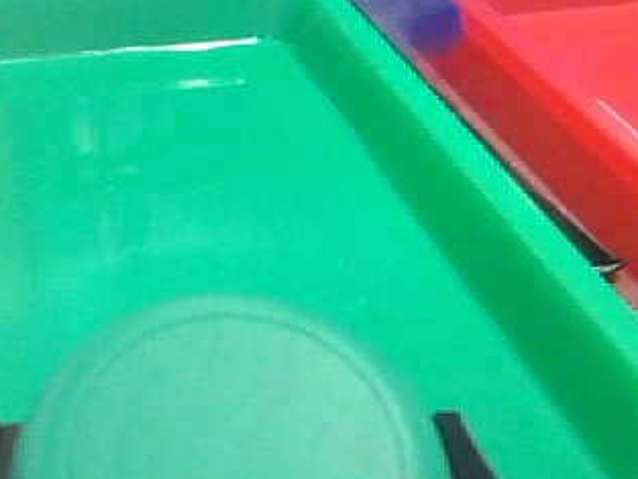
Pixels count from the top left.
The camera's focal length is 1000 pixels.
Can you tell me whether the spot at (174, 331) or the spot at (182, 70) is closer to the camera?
The spot at (174, 331).
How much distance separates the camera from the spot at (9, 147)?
388 mm.
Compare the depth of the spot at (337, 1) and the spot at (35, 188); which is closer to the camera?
The spot at (35, 188).
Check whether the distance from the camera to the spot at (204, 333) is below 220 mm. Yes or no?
Yes.
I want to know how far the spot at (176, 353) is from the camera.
89 mm.
